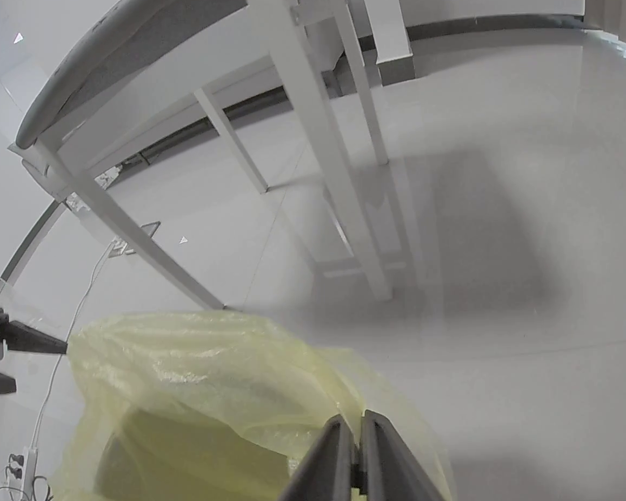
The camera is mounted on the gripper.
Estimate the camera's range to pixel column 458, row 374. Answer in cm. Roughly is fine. ~30 cm
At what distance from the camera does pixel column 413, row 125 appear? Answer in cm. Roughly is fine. ~72 cm
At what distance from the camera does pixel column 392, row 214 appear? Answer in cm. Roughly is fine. ~53 cm
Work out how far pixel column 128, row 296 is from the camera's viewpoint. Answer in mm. ~750 mm
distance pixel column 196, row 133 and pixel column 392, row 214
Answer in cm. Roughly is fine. ~149 cm
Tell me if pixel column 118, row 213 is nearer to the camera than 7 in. No
